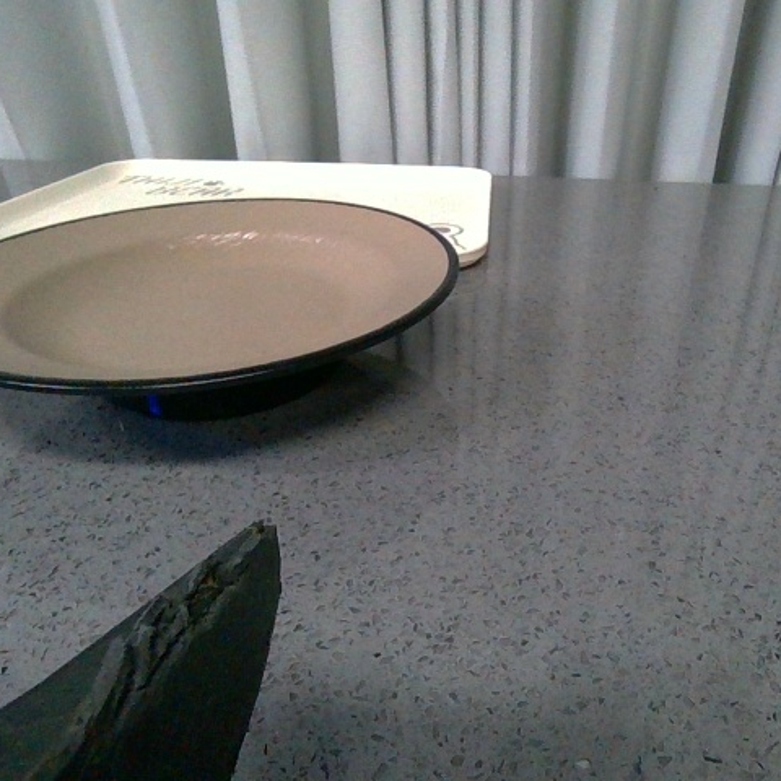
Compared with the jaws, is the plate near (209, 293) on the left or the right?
Left.
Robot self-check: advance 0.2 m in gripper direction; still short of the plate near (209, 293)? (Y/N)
Y.
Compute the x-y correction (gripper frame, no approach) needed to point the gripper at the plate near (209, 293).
0.149 m to the left, 0.052 m down.
